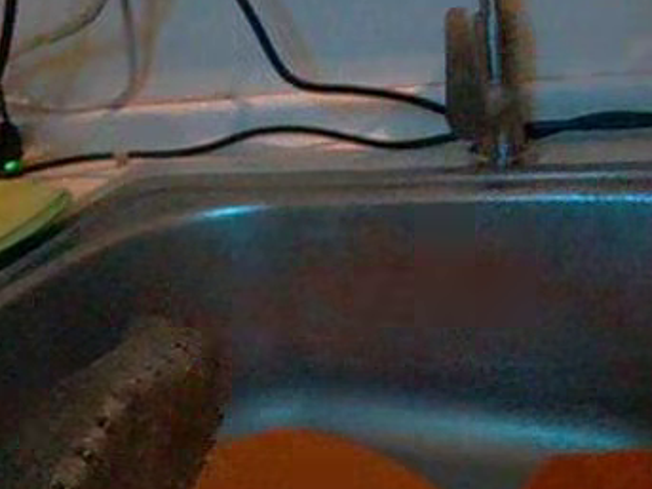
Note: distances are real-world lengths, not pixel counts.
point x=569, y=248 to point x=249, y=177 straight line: 0.218 m
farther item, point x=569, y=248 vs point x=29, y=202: point x=29, y=202
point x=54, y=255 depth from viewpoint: 0.466 m
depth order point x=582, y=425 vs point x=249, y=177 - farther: point x=249, y=177
